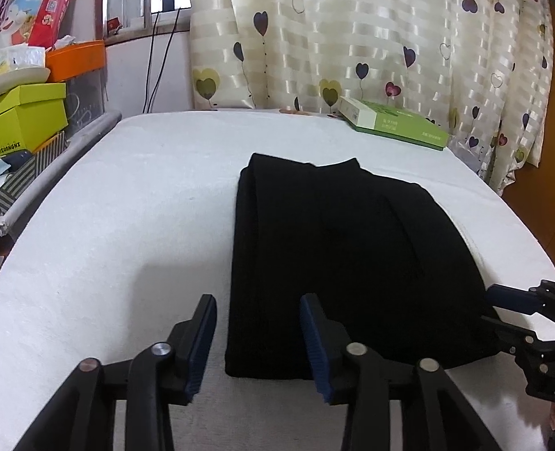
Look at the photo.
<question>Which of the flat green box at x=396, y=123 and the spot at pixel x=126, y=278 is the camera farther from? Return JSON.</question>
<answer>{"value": "flat green box at x=396, y=123"}</answer>
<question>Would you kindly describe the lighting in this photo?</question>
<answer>The scene is brightly lit, with soft shadows on the tabletop.</answer>
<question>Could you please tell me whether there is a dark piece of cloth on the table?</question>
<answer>Yes, there is.</answer>
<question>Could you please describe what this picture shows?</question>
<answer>A folded black cloth lies on a white table between black gripper fingers, with boxes and a heart-patterned curtain in the background.</answer>
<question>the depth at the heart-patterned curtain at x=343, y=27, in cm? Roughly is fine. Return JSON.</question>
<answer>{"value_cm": 45}</answer>
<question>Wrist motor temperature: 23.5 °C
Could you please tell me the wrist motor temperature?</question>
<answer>The wrist motor temperature is 23.5 °C.</answer>
